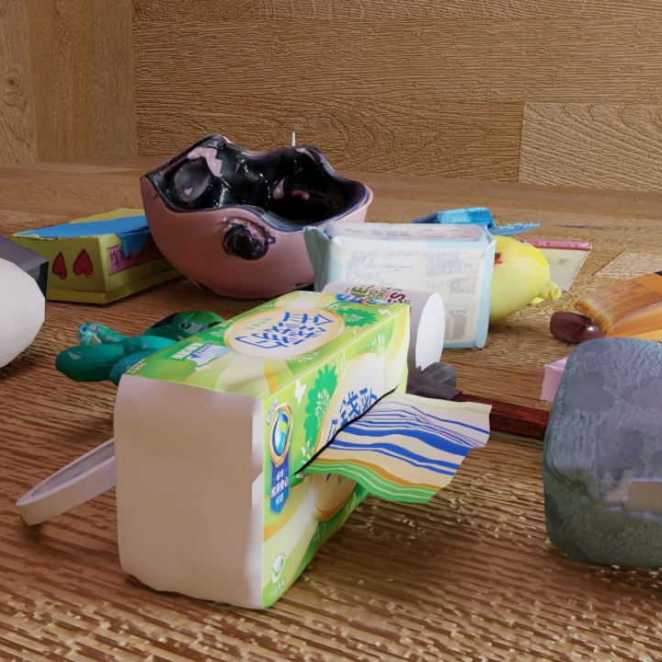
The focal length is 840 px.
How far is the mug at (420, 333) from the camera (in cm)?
70.1
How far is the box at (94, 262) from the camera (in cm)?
99.3
